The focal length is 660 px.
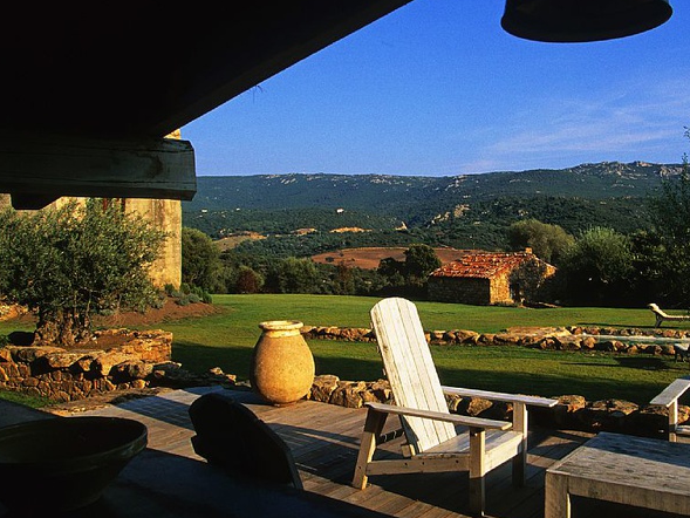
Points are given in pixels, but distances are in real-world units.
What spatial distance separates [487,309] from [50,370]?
13810mm

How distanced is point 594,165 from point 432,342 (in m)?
59.0

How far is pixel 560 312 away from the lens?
58.1 feet

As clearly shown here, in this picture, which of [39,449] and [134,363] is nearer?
[39,449]

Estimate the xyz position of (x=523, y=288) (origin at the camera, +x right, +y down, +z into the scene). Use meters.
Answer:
(6.77, 1.14, 24.53)

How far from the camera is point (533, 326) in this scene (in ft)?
44.8

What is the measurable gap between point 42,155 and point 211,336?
1121 centimetres

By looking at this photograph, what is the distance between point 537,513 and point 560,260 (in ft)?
67.8

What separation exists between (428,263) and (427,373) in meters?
27.4

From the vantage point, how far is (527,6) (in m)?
1.91

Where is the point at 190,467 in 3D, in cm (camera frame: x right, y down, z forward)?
(-36, 50, 164)

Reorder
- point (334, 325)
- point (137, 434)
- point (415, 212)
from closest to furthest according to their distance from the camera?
point (137, 434) → point (334, 325) → point (415, 212)

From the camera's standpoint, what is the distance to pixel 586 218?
1701 inches

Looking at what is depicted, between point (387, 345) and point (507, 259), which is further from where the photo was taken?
point (507, 259)

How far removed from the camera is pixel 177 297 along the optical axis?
19530 millimetres

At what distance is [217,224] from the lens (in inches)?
2391

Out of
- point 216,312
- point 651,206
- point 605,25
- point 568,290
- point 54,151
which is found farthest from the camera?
point 568,290

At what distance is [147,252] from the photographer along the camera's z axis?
11531 millimetres

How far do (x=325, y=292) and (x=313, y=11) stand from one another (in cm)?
2917

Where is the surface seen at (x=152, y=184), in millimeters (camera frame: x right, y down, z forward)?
(-839, -329, 3044)

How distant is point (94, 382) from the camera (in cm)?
801

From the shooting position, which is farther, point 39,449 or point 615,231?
point 615,231

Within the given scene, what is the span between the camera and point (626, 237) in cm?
2118
